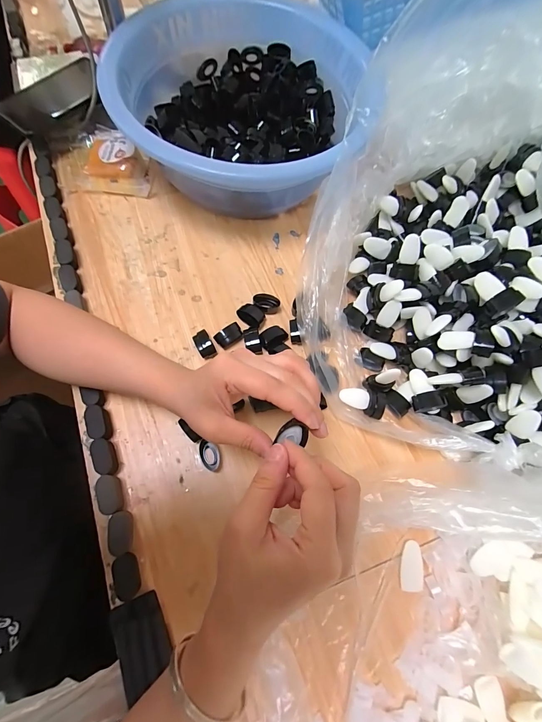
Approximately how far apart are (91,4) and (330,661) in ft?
3.404

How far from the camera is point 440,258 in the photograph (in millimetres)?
387

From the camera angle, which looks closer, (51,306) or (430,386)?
(51,306)

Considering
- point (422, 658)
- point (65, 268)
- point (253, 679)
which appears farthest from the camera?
point (65, 268)

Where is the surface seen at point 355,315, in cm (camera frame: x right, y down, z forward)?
(10.3, -5.4, 39.3)

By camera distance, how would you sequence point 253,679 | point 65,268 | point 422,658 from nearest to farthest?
1. point 253,679
2. point 422,658
3. point 65,268

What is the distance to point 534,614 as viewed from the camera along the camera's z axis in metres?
0.264

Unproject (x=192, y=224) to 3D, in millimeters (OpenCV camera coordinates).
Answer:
(-113, -191, 453)

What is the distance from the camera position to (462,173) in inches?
18.07

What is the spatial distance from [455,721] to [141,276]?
55.1cm

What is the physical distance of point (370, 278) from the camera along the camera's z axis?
0.411 meters

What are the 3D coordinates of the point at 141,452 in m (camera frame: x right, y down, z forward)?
(-0.141, 0.100, 0.327)

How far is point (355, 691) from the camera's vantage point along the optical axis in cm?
26.2

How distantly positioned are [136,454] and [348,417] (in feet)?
0.772

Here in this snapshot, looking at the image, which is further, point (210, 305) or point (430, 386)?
point (210, 305)

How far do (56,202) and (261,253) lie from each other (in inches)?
11.13

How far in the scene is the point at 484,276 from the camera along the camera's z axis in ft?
1.200

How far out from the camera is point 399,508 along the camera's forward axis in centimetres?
27.3

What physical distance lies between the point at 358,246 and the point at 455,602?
16.59 inches

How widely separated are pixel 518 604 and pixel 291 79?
689 millimetres

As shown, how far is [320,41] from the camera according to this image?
496 millimetres

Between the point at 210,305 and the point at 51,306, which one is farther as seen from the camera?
the point at 210,305

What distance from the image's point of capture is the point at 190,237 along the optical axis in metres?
0.443
